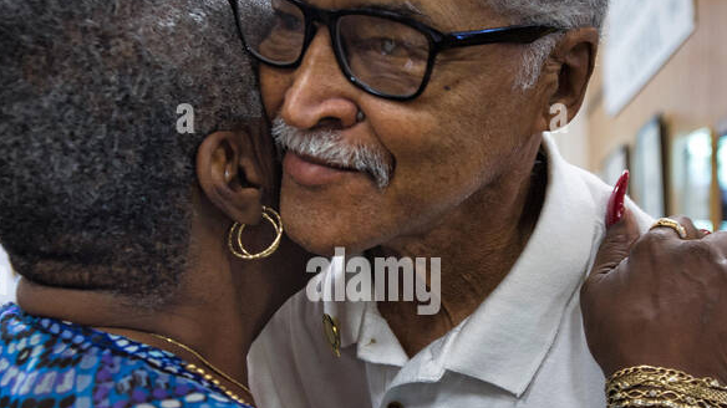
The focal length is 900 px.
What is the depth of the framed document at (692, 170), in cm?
260.7
